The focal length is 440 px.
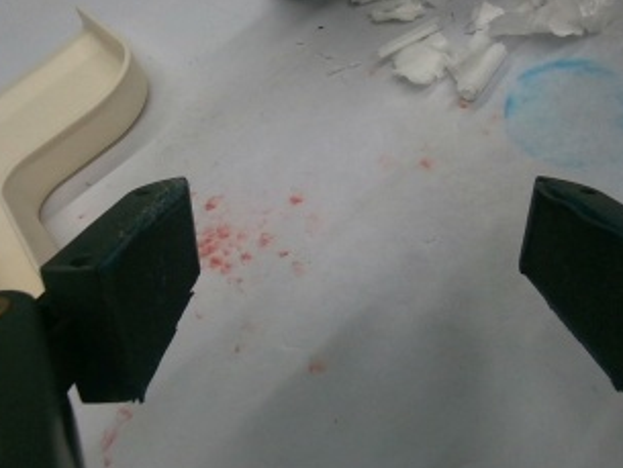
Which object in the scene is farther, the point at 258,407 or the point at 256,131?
the point at 256,131

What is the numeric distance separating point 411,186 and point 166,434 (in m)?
0.103

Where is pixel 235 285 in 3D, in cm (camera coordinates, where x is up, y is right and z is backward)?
(-1.6, -2.4, -14.3)

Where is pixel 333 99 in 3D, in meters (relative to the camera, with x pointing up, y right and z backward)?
(0.054, 0.009, -0.176)

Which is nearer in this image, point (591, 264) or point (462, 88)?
point (591, 264)

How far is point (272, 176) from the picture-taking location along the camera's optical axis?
163mm

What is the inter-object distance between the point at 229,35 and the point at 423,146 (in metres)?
0.124

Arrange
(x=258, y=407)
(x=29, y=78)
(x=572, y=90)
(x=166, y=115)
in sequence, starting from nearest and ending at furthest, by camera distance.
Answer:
(x=258, y=407)
(x=572, y=90)
(x=166, y=115)
(x=29, y=78)

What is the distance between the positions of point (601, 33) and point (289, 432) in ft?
0.568

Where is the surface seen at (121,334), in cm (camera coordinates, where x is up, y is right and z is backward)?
(-1.6, -3.0, -7.3)

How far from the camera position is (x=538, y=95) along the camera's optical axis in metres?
0.150

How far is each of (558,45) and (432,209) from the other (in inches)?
3.33

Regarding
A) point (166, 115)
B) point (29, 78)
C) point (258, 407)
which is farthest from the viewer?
point (29, 78)

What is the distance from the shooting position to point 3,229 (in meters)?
0.184

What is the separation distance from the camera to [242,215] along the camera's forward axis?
0.158 meters

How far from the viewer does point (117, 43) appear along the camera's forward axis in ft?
0.694

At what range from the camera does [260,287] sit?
14.0 cm

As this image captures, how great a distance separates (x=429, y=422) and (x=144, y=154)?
151mm

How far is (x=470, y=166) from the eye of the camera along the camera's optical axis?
142 mm

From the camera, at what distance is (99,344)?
0.238 feet

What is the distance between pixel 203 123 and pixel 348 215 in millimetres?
83

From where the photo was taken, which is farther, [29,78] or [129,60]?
[29,78]

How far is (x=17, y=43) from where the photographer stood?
27.7 centimetres
